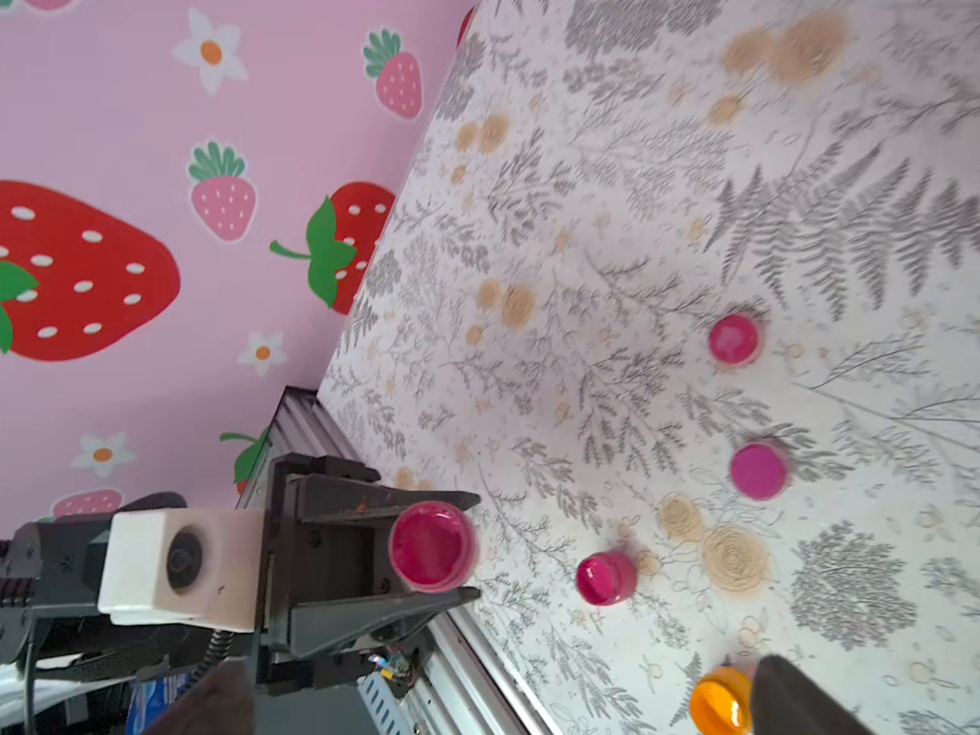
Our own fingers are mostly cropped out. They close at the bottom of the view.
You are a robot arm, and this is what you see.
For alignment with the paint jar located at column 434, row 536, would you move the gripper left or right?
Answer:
Left.
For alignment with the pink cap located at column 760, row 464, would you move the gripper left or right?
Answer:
Right.
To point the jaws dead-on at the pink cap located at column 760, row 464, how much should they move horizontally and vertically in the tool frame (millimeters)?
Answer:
Right 156 mm / down 79 mm.
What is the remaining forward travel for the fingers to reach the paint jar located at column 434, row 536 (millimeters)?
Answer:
88 mm.
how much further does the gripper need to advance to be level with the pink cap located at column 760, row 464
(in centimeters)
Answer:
19.8 cm.
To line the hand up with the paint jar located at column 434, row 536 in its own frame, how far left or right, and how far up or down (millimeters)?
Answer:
Left 26 mm / down 39 mm.
